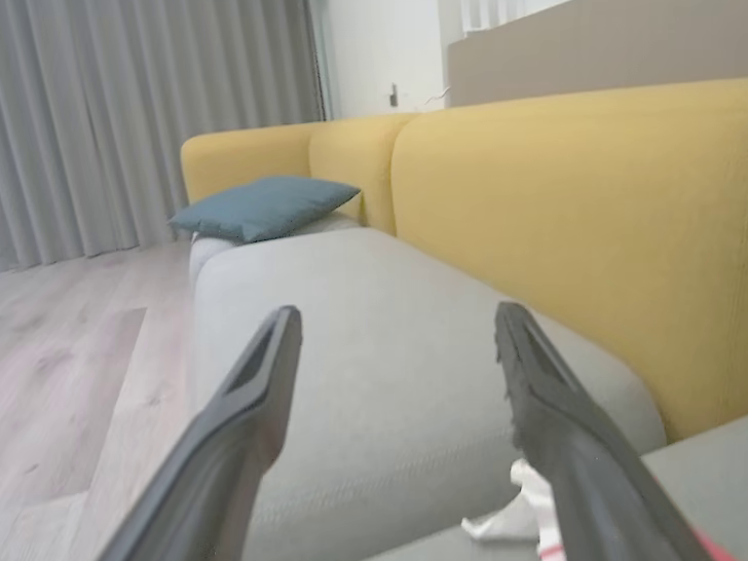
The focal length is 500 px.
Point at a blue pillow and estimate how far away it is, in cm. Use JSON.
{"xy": [255, 212], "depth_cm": 153.4}
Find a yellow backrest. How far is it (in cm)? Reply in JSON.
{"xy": [670, 210], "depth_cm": 60.1}
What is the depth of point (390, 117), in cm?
169.1
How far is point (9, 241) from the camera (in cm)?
307.6
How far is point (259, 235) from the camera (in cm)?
147.5
